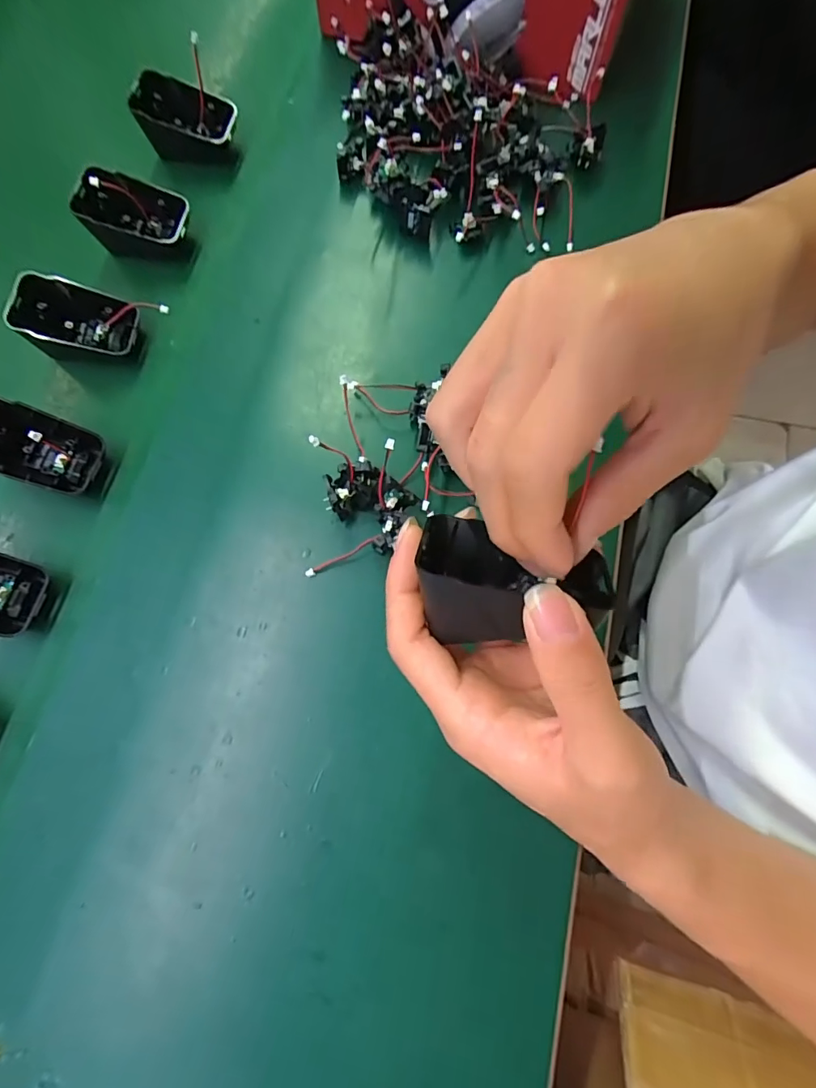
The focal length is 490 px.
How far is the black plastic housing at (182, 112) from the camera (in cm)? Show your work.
Edge pixels: (128, 105), (236, 150)
Actual span ≈ 8.8 cm
Apparent span = sqrt((236 - 128)^2 + (150 - 105)^2) = 117 px
Depth = focal length * actual span / apparent span = 490 * 8.8 / 117 = 36.9 cm
